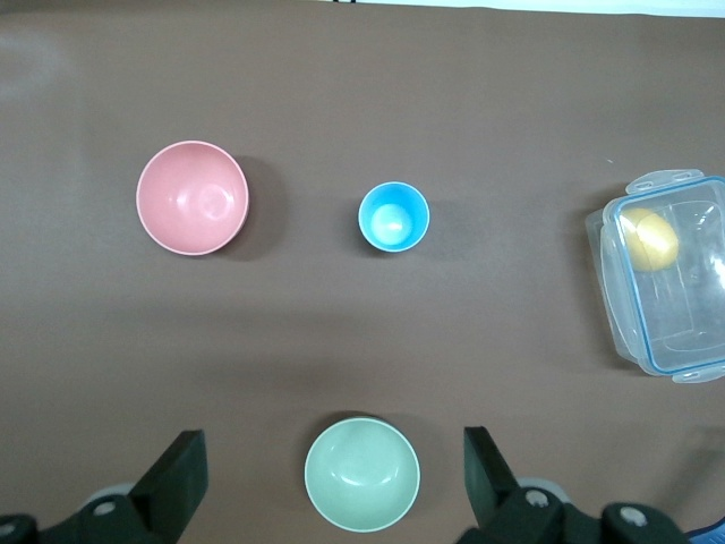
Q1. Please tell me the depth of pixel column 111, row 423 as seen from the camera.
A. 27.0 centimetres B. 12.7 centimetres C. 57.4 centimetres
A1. C

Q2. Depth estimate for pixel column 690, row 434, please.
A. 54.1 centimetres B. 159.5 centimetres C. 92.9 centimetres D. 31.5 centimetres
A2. A

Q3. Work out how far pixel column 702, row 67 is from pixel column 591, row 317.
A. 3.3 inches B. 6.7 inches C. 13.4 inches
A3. C

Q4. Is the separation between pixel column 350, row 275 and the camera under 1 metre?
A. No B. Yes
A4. B

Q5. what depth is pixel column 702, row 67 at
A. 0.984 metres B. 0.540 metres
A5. B

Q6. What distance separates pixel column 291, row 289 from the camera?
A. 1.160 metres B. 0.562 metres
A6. B

